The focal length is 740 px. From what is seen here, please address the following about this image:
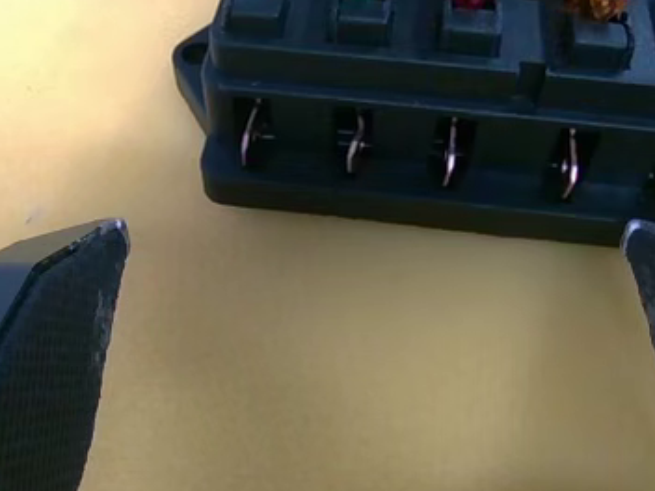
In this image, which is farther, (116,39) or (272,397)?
(116,39)

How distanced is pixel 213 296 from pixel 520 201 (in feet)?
0.165

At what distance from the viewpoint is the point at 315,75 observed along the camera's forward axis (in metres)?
0.108

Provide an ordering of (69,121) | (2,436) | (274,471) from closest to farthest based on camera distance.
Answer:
(2,436)
(274,471)
(69,121)

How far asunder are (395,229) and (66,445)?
0.207ft

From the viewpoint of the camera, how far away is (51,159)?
0.128 meters

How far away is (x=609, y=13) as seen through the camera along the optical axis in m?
0.104

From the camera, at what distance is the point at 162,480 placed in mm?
99

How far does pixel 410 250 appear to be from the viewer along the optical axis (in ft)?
0.395

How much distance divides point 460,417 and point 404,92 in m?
0.047

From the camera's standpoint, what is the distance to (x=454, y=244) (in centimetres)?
12.1

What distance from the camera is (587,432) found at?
103 mm

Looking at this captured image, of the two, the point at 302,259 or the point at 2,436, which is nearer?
the point at 2,436

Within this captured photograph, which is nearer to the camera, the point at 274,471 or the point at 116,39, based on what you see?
the point at 274,471

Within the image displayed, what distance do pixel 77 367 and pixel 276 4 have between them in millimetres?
58

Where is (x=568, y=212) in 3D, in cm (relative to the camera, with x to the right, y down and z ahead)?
(3.7, -0.5, 11.6)

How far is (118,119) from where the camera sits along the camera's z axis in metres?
0.133

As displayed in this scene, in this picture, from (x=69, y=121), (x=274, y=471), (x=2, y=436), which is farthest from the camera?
(x=69, y=121)

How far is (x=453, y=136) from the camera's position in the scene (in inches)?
4.50

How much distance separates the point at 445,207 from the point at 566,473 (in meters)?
0.042

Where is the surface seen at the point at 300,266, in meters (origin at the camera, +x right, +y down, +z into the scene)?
(-0.005, 0.003, 0.119)

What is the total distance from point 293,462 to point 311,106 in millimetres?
51

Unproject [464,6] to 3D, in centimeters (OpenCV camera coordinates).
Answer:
(2.0, -3.5, 10.6)
